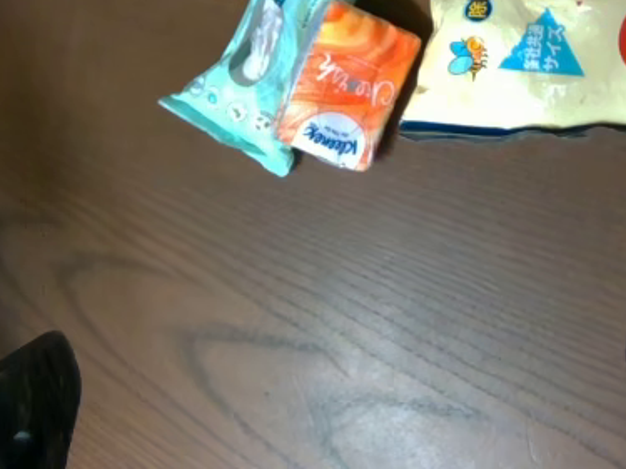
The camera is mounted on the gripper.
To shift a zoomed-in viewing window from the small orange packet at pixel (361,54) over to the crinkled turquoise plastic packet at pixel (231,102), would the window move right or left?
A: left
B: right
A
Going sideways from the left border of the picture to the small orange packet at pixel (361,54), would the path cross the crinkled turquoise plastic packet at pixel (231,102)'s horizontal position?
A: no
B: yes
B
